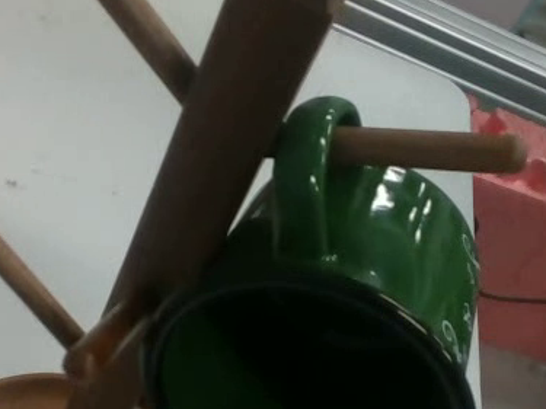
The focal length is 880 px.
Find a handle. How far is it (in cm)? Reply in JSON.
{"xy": [305, 141], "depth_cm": 20.9}
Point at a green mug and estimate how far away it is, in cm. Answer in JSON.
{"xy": [305, 371], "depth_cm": 29.1}
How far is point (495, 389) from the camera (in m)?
1.403
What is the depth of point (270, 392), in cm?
28.6
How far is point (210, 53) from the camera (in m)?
0.204
